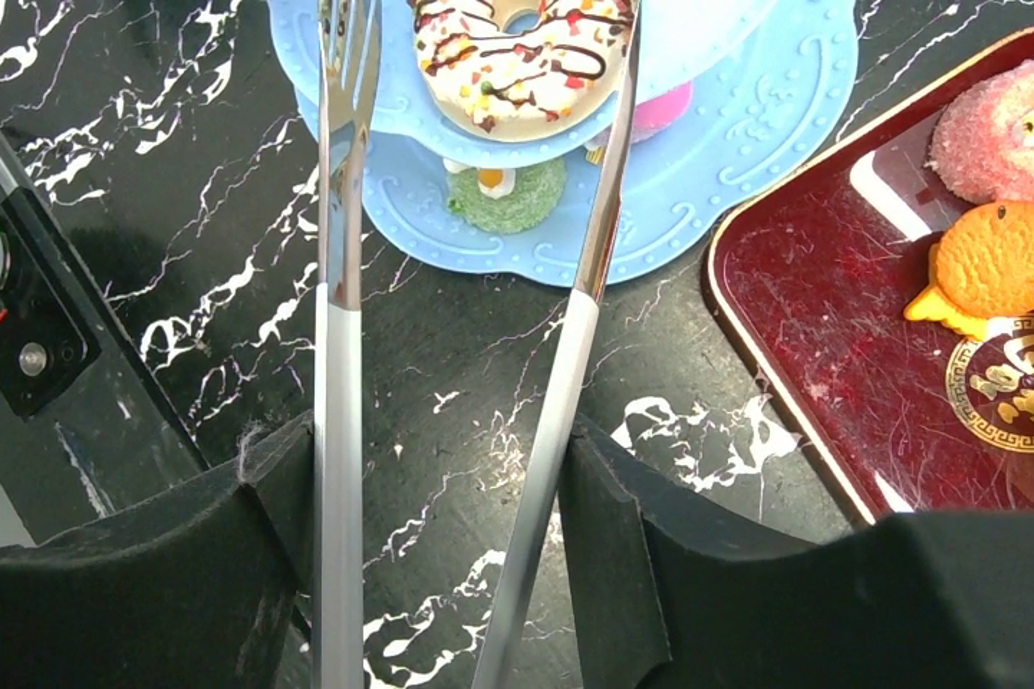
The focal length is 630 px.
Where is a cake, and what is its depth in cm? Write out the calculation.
Position in the image: (1013, 106)
Opposite edges: (1004, 72), (1004, 198)
Size in the image = 198 - 72 = 126 px
Actual size ~ 4.7 cm
Depth = focal length * actual size / size in the image = 630 * 4.7 / 126 = 23.5 cm
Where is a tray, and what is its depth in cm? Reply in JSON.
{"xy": [840, 329], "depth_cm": 26.3}
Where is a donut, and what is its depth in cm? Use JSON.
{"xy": [524, 65], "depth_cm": 17.7}
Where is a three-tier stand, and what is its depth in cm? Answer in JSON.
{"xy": [753, 144], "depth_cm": 26.6}
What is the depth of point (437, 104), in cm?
19.4
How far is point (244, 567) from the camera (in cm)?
8.9
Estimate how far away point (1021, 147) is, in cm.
22.4
